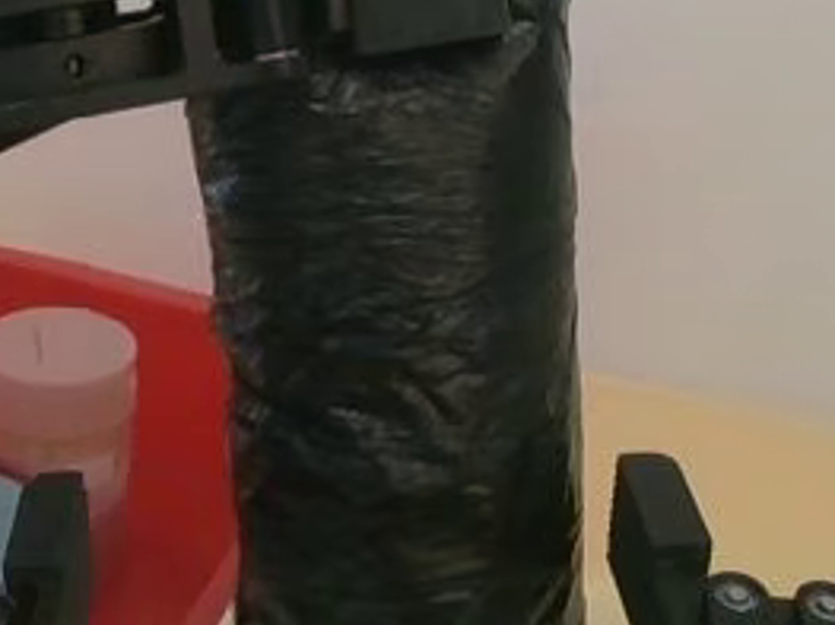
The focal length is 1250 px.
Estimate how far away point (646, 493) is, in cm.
16.5
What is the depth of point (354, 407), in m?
0.137
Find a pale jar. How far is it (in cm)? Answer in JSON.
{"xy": [55, 375], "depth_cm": 36.4}
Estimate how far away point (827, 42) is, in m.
0.409
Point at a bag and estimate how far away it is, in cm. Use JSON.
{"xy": [385, 283], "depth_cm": 13.2}
